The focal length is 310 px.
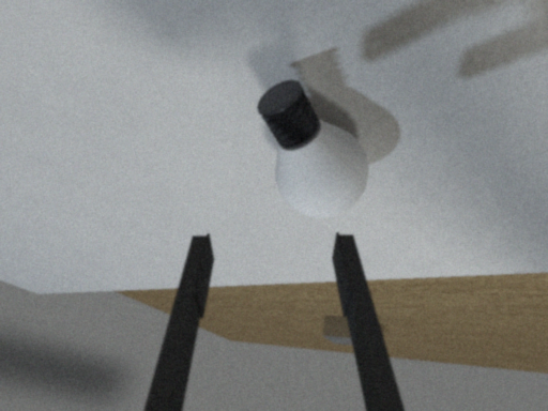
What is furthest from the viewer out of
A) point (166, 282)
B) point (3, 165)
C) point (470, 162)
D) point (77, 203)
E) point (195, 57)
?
point (166, 282)

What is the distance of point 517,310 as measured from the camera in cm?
213.8

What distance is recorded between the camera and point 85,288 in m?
0.813

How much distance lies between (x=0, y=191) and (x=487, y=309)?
2.744 metres

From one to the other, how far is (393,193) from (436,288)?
2208mm

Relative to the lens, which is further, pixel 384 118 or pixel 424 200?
pixel 424 200

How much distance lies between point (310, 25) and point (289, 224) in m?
0.195

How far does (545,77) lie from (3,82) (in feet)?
1.125

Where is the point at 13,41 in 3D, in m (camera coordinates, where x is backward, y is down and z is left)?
(-0.196, -0.105, 0.166)

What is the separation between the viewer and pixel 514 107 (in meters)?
0.164

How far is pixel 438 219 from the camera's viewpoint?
0.842ft

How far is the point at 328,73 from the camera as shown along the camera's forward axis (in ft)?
0.557

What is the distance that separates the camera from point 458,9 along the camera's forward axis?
0.133 meters

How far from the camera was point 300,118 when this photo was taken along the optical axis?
154 mm

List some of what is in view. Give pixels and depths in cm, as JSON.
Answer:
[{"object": "bulb", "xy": [311, 154], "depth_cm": 16.3}]

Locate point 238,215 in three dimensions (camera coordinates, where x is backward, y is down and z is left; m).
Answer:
(-0.321, 0.011, 0.037)

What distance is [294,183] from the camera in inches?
6.83

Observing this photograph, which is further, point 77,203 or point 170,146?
point 77,203
